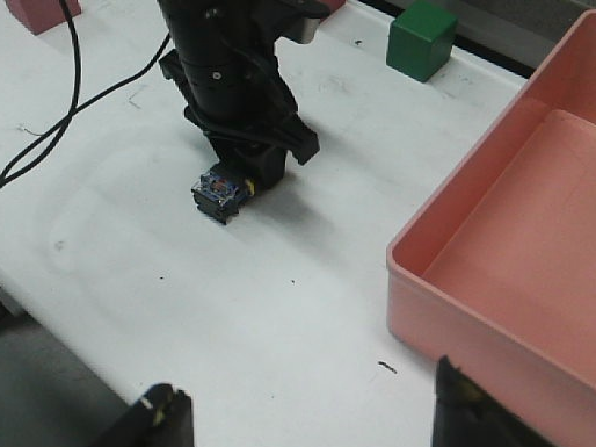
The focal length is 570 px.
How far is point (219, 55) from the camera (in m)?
0.376
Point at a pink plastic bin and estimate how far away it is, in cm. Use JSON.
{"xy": [531, 269], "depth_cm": 45.5}
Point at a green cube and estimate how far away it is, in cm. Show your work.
Position in the image: (421, 35)
Opposite edges: (390, 24), (449, 54)
Size in the image = √((449 − 390)² + (54 − 24)²) = 66 px
Real size ≈ 6.8 cm
Depth = focal length × real size ÷ size in the image = 570 × 6.8 ÷ 66 = 58.7 cm
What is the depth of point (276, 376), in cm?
41.6
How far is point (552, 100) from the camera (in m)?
0.514
